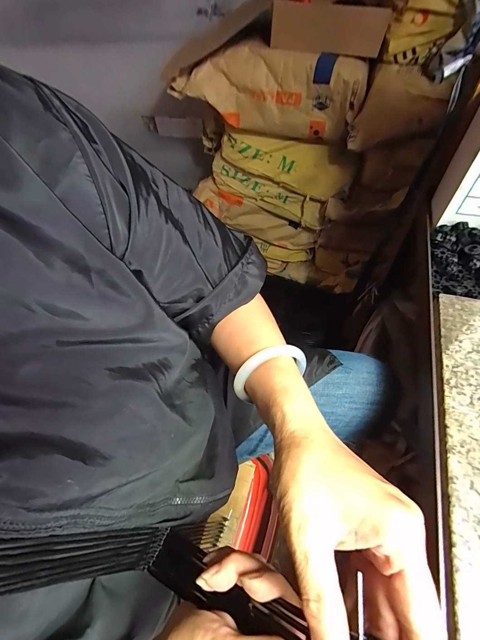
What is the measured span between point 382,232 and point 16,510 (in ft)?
3.61

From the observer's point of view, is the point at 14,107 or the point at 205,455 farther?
the point at 205,455

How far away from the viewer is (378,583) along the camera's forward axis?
0.477 ft

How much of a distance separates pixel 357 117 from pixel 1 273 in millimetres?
931

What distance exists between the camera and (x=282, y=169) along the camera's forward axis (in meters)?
0.94

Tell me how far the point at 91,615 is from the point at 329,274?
124.5 cm

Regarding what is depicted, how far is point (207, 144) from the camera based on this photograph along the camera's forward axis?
1181 mm

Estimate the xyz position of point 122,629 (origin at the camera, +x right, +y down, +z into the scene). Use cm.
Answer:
(-9.4, 24.9, 23.1)

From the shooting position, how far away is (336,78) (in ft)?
2.30

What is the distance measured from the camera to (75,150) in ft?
0.53

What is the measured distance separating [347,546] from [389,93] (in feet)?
3.17

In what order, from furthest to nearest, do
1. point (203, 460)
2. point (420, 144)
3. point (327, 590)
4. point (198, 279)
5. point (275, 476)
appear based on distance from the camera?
point (420, 144)
point (203, 460)
point (198, 279)
point (275, 476)
point (327, 590)

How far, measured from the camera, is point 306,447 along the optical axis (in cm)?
17.2

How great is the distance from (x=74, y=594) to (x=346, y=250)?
1.19 metres

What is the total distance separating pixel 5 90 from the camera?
142 mm

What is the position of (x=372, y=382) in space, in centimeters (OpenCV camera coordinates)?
(18.2, 8.6, 39.5)

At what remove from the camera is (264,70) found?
766mm

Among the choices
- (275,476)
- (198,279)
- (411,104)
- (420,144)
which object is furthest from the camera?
(420,144)

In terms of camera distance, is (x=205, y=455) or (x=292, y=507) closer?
(x=292, y=507)

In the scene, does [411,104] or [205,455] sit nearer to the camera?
[205,455]

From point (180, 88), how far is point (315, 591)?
1.08 meters

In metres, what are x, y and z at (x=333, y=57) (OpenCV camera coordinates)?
(0.238, -0.670, 0.734)

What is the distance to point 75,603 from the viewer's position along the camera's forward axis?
20.6 cm
